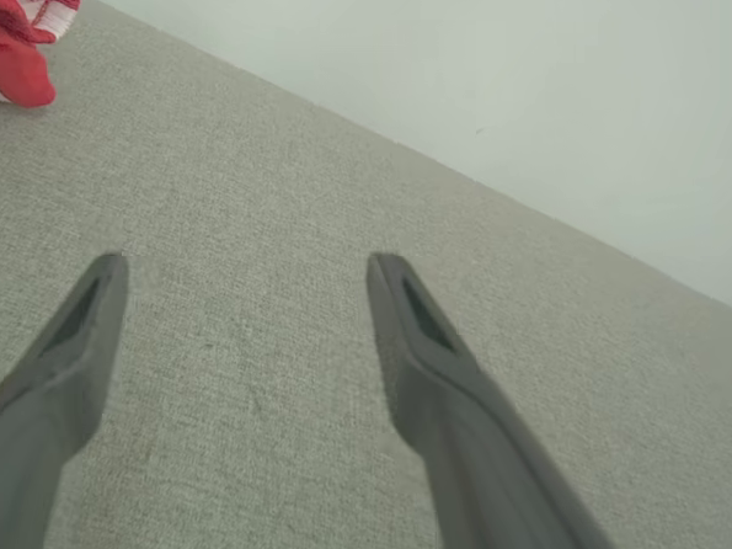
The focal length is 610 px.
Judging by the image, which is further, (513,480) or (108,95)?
(108,95)

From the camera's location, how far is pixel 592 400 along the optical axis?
33.7 cm

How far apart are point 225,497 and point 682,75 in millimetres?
615

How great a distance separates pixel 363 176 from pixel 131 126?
0.496 feet

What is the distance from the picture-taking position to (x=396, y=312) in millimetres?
91

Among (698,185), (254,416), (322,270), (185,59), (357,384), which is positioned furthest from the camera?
(698,185)

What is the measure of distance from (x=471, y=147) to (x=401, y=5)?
0.173 m

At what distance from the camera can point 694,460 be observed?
14.01 inches

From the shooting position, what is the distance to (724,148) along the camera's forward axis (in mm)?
691

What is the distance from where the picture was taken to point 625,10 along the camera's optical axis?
574 millimetres

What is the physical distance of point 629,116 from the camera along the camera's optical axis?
0.648 metres

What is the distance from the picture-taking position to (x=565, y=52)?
1.940ft

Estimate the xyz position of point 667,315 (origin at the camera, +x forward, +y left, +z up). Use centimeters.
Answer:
(49.2, -21.4, -2.8)

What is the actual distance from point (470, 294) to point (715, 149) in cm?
48.5

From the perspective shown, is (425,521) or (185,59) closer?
(425,521)

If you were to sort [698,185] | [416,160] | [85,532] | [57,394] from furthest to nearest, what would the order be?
[698,185] → [416,160] → [85,532] → [57,394]

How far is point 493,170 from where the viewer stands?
2.196 ft

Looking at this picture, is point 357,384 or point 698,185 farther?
point 698,185

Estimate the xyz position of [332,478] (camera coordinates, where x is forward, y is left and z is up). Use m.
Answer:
(0.217, 0.013, -0.070)

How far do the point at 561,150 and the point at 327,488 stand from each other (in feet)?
1.765

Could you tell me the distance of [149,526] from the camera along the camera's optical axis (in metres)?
0.173

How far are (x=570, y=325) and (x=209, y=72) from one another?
0.271 m

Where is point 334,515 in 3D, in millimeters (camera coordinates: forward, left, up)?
(209, 12, -79)
